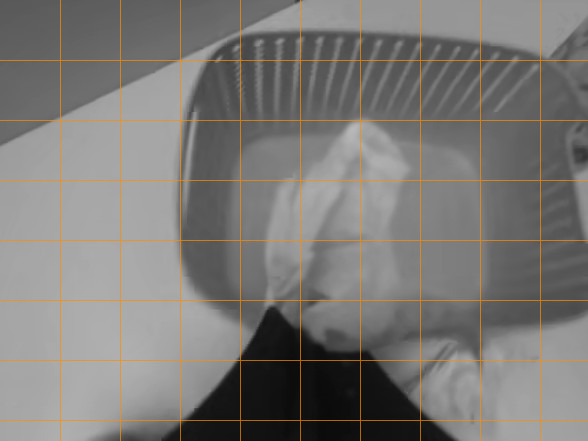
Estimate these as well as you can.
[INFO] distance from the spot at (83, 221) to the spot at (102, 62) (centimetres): 10.3
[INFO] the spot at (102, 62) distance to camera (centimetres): 32.5
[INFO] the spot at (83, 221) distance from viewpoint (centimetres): 31.2
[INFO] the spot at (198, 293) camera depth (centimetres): 30.7
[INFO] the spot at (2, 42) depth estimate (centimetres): 26.9
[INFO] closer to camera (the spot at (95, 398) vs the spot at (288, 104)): spot at (95, 398)
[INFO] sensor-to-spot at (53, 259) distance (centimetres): 30.3
